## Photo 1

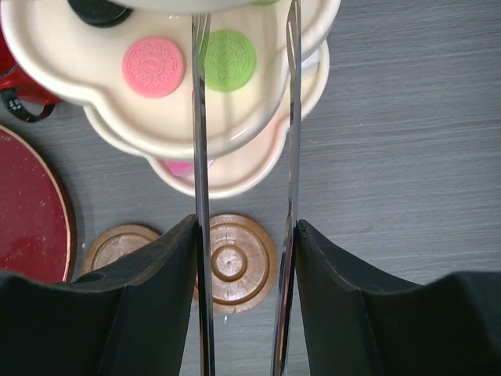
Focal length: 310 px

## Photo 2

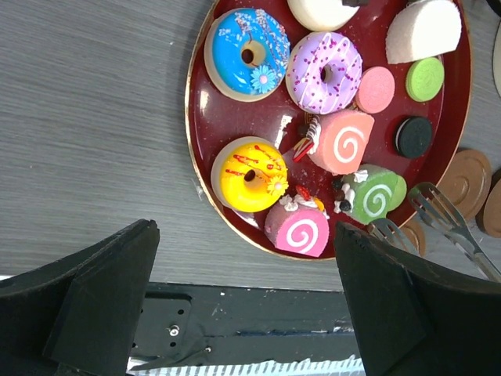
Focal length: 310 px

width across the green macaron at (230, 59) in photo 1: 3.6 centimeters.
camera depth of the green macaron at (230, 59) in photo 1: 21.6 centimeters.
